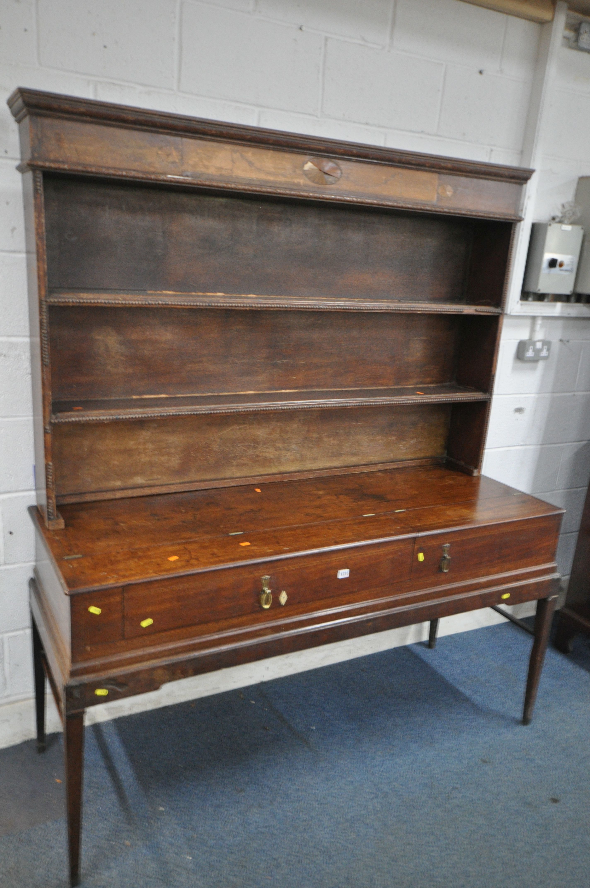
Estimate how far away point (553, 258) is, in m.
2.648
